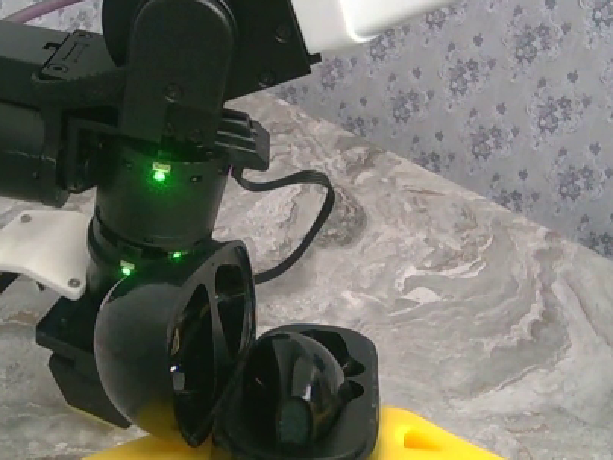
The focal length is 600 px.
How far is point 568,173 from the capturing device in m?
0.727

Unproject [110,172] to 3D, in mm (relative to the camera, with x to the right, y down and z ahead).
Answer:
(-82, -24, 244)

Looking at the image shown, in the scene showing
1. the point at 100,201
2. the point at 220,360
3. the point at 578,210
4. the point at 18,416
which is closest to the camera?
the point at 220,360

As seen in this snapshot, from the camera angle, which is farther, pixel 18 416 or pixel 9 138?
pixel 18 416

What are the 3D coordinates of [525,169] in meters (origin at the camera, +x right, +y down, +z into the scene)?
(0.272, -0.076, 0.751)

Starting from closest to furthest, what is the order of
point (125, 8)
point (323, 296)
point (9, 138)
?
point (125, 8), point (9, 138), point (323, 296)

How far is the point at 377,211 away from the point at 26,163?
43.6cm

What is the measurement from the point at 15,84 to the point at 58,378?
0.163 metres

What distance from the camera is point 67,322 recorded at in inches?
11.16

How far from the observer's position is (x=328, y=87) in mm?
845

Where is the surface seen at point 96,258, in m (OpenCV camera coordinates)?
(-0.099, 0.014, 0.276)

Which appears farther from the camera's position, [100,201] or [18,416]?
[18,416]

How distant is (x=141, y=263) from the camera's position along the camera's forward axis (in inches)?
10.52

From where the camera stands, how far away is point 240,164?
0.255 metres

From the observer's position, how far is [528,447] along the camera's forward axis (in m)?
0.421

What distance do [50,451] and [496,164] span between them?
2.032 feet

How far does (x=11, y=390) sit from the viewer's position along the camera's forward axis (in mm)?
355

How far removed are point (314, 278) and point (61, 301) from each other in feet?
0.844

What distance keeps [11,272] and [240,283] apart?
25.6cm

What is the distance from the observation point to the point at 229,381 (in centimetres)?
8.1

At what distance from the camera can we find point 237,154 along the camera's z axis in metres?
0.247

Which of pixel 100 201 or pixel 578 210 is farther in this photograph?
pixel 578 210

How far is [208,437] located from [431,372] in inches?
15.92
